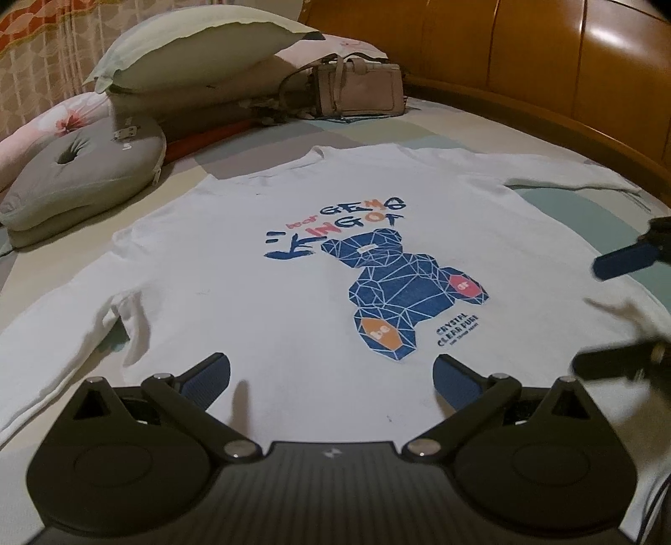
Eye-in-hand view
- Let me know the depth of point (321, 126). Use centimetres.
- approximately 55.7 centimeters
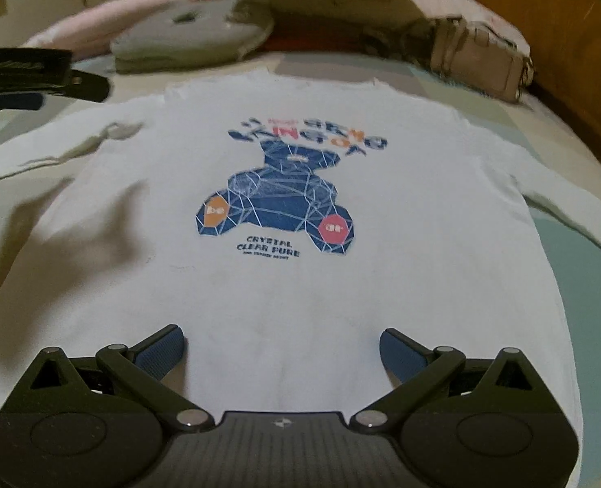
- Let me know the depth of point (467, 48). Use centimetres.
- approximately 46.1 centimeters
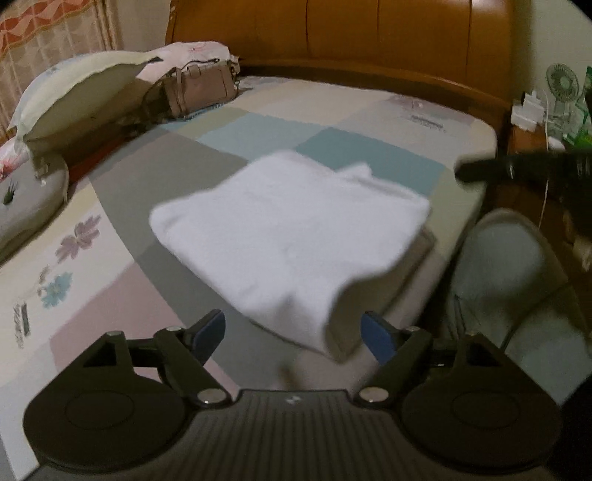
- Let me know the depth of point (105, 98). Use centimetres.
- approximately 53.3 centimeters
